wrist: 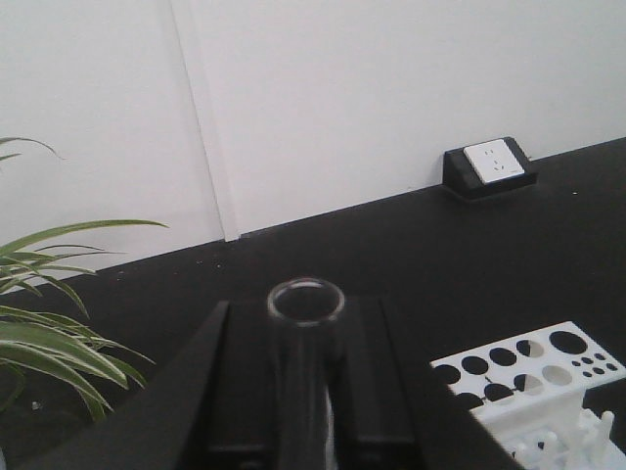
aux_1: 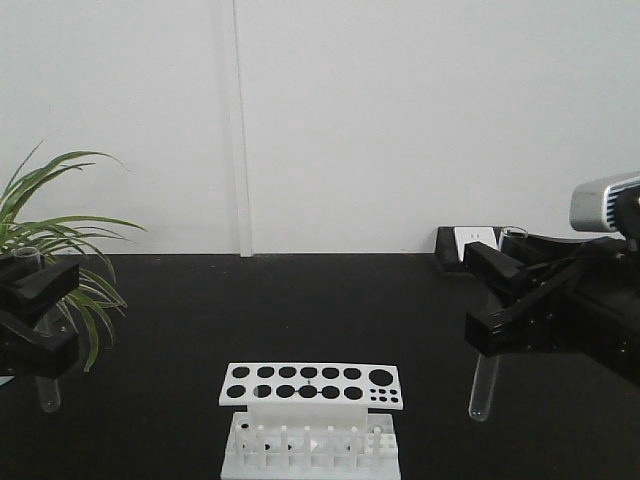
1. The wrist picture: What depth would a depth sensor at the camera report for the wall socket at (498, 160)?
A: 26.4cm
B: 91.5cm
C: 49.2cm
B
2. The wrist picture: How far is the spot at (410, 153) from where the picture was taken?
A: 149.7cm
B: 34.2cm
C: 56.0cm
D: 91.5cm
D
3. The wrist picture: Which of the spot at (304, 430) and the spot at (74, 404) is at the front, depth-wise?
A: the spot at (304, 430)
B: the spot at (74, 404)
A
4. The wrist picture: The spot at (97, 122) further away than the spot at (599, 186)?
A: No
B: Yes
A
